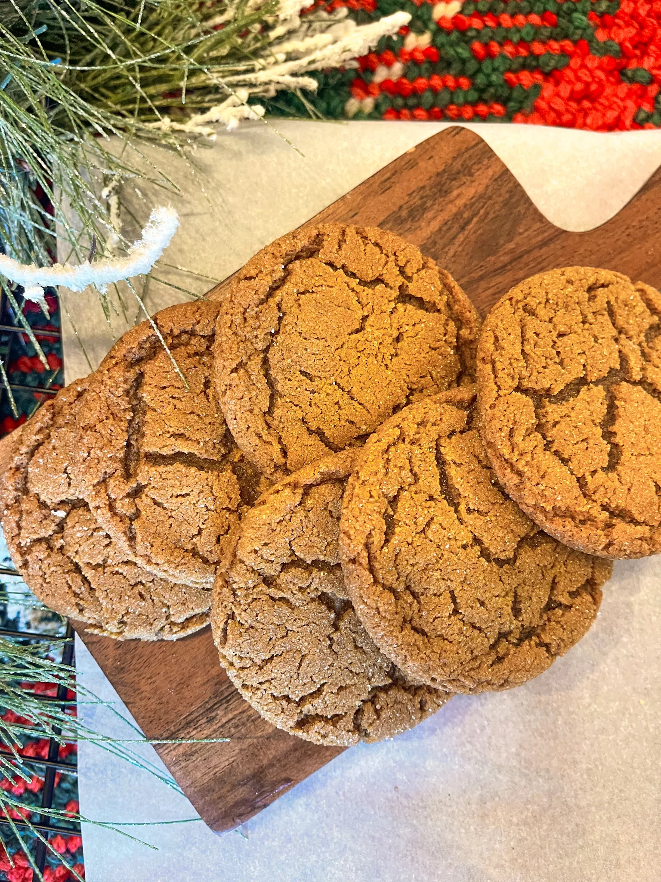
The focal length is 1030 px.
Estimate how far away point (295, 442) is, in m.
0.282
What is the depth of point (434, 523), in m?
0.269
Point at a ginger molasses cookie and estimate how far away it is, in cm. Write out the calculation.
Position in the image: (455, 557)
Edge pixels: (376, 430), (532, 676)
Size in pixels = √((532 − 376)² + (676 − 430)²) = 291 px
True size ≈ 7.7 cm
Distance = focal length × true size ÷ size in pixels = 1030 × 7.7 ÷ 291 = 27.3 cm
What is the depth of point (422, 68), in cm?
34.9
